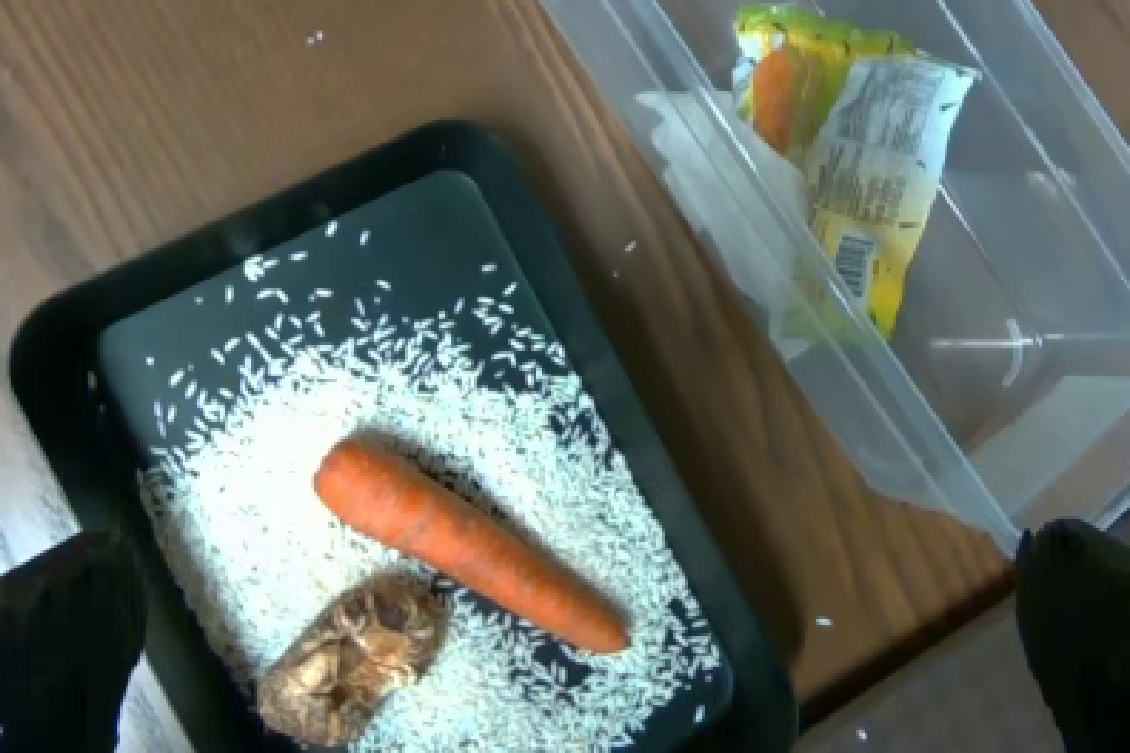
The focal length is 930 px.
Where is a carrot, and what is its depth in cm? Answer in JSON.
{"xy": [378, 489], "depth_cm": 33.2}
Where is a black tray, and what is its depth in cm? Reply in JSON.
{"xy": [129, 315], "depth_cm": 34.7}
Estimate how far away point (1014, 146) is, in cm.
38.3
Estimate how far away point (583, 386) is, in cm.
38.1
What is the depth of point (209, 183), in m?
0.366
